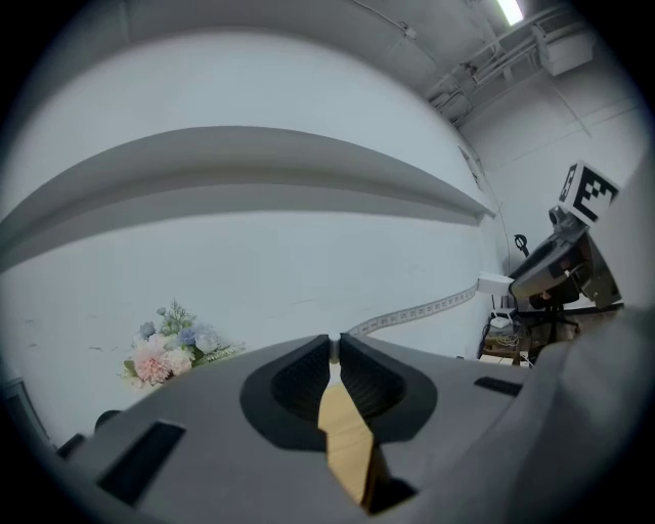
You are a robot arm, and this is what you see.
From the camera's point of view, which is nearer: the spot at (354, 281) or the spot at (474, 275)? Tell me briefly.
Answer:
Going with the spot at (354, 281).
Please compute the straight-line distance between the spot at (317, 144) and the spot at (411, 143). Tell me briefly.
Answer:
It's about 20.8 inches.
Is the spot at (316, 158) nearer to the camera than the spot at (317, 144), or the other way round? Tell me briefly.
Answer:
The nearer one is the spot at (317, 144).
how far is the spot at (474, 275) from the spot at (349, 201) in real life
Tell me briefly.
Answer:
52.0 inches or so.
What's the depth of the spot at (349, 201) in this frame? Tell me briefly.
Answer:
About 22.5 inches from the camera.
